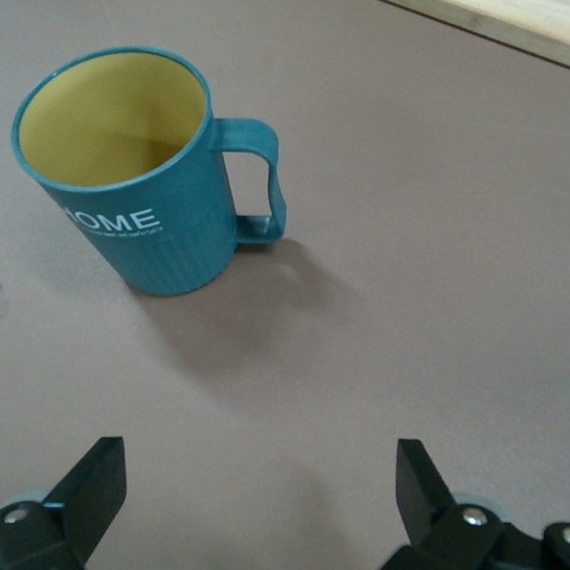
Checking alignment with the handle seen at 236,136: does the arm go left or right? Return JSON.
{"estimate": "left"}
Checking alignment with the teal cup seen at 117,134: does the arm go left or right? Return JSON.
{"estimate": "left"}
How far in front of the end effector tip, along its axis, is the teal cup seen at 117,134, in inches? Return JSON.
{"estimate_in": 3.5}
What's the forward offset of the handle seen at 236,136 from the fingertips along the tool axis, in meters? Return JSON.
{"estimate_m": 0.041}
